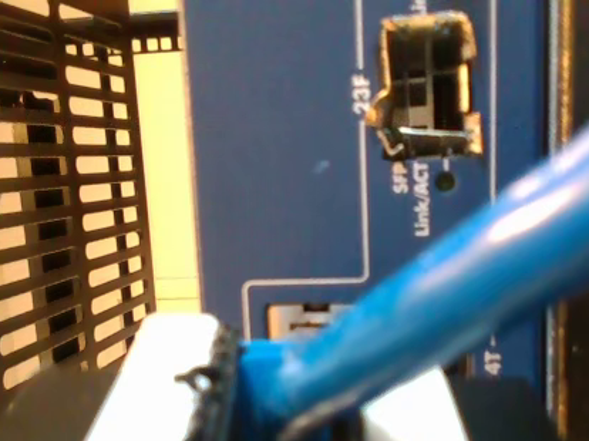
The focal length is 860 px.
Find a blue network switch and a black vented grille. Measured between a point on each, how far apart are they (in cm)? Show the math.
Blue network switch: at (309, 216), depth ≈ 10.8 cm
Black vented grille: at (50, 70), depth ≈ 39.4 cm
Offset in the image plane ≈ 15.8 cm
Depth offset = 39.4 - 10.8 = 28.6 cm
Distance = sqrt(offset in the image plane^2 + depth offset^2) = sqrt(15.8^2 + 28.6^2) = 32.7 cm
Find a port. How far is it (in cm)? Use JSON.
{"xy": [423, 117], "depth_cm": 10.3}
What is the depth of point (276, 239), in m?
0.110
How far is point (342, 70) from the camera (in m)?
0.104
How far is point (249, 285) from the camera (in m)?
0.112
